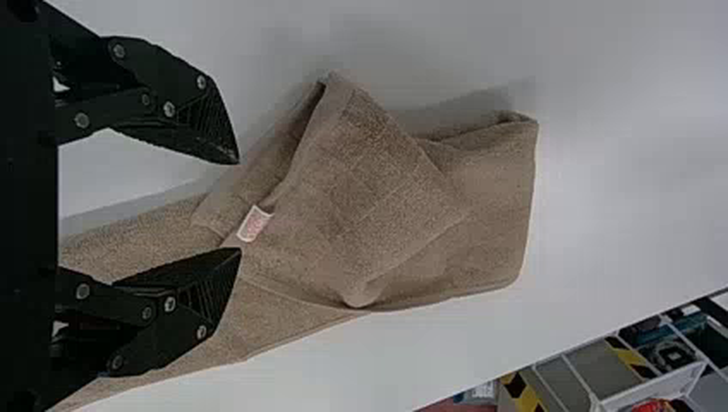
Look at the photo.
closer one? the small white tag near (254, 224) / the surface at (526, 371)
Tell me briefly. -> I'd say the small white tag near (254, 224).
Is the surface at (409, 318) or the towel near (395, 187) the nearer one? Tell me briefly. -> It's the towel near (395, 187).
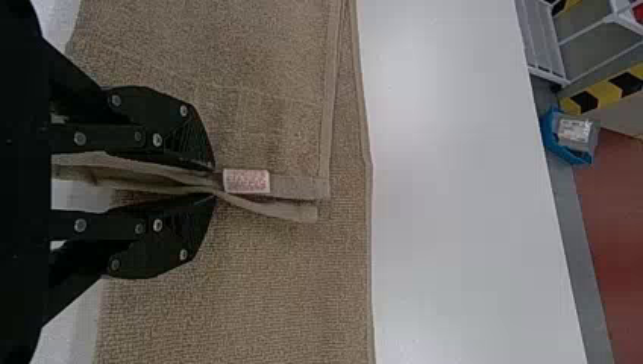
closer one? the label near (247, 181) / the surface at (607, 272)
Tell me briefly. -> I'd say the label near (247, 181).
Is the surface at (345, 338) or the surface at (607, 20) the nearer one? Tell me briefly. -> It's the surface at (345, 338).
